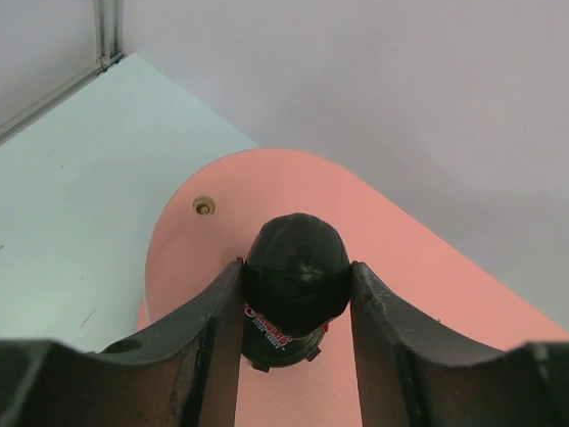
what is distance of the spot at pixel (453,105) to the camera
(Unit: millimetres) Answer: 485 mm
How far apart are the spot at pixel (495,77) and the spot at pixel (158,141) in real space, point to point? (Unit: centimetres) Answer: 49.1 cm
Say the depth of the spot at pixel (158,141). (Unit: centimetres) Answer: 65.6 cm
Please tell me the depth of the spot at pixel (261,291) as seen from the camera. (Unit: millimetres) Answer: 140 mm
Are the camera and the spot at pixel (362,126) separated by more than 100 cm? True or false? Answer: false
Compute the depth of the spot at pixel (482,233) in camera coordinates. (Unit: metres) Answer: 0.609 m
